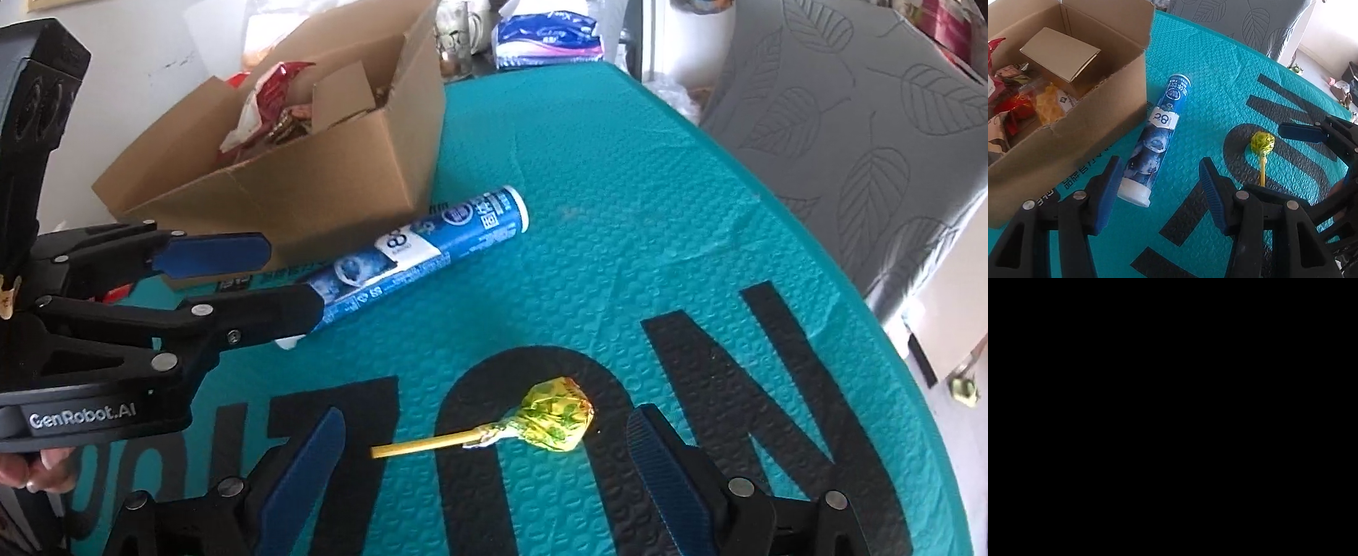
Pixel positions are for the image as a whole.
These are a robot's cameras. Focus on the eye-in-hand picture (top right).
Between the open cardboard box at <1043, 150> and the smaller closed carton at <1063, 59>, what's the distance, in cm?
Somewhere around 9.0 centimetres.
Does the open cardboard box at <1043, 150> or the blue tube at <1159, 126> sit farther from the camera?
The blue tube.
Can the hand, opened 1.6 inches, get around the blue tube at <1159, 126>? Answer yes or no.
yes
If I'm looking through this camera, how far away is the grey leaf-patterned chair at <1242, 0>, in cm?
Maybe 40.2 centimetres.
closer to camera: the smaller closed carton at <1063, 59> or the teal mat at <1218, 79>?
Looks like the smaller closed carton.
